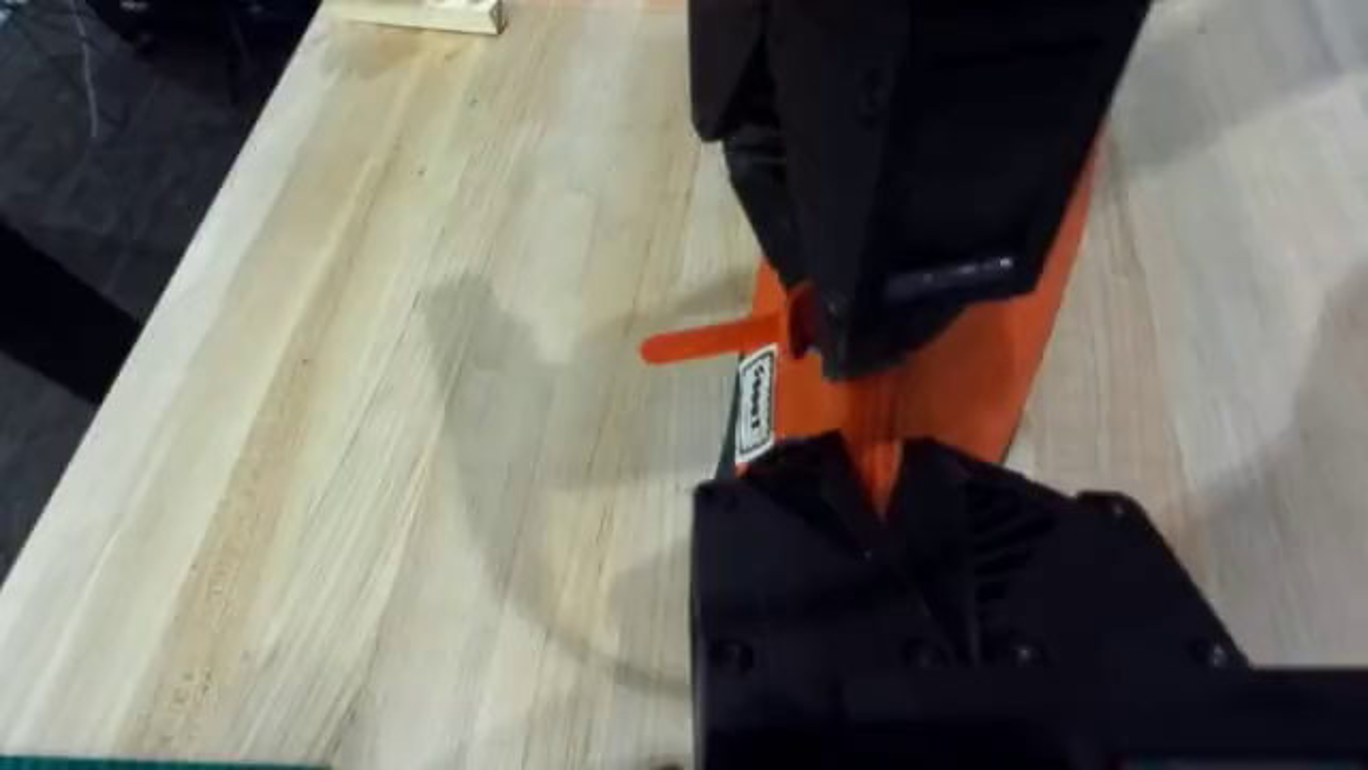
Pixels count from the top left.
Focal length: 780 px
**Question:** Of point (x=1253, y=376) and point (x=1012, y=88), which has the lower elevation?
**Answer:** Point (x=1253, y=376)

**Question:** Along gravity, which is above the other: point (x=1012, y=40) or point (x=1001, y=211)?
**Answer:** Point (x=1012, y=40)

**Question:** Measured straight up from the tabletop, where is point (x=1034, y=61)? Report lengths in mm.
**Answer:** Around 190 millimetres

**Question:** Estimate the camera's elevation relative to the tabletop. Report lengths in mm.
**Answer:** Around 264 millimetres

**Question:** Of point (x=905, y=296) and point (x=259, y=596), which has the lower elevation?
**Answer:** Point (x=259, y=596)

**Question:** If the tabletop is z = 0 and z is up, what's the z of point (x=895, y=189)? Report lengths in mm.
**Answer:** Around 177 millimetres

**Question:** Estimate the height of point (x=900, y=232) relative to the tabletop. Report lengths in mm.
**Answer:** Around 168 millimetres

